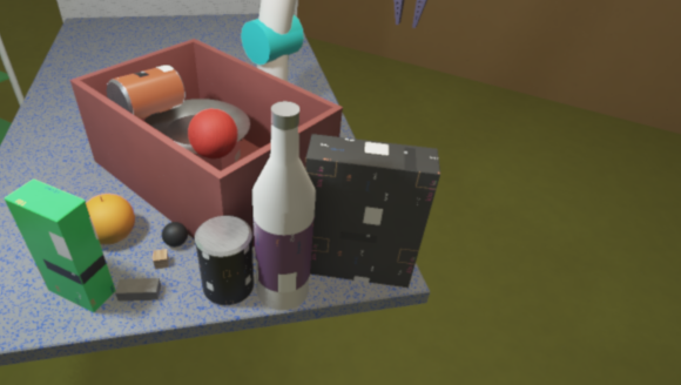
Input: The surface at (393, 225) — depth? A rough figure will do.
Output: 63 cm
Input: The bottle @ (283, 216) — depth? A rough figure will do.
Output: 54 cm
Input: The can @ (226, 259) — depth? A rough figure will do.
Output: 59 cm
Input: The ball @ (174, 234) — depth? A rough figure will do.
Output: 70 cm
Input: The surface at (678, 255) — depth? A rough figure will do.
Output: 222 cm
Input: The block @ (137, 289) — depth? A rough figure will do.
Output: 64 cm
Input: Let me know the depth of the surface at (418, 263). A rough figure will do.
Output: 203 cm
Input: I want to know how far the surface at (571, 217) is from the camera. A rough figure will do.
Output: 235 cm
